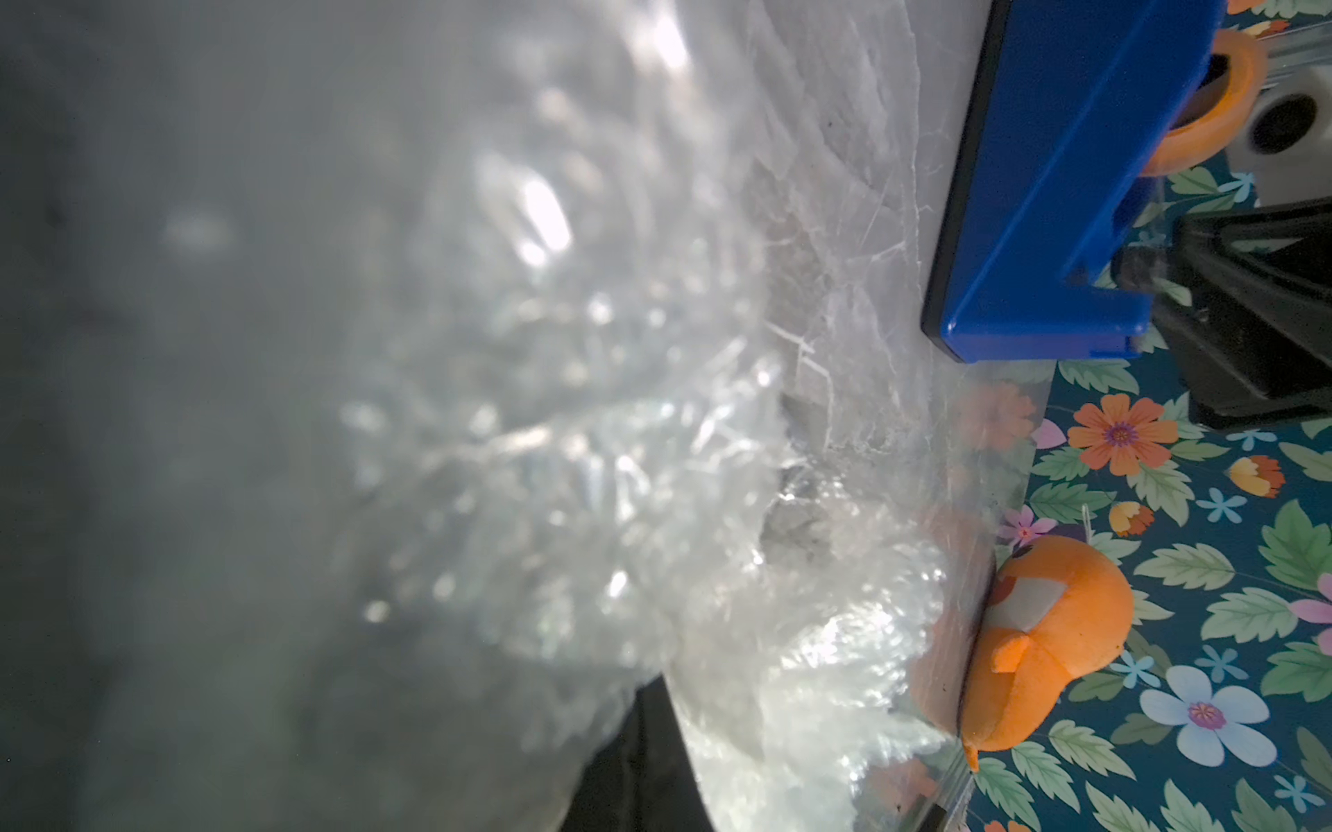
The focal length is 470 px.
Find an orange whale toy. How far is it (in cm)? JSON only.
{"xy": [1056, 622], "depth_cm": 41.6}
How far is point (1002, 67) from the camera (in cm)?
19.1
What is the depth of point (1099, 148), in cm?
16.9
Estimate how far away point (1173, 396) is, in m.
0.511
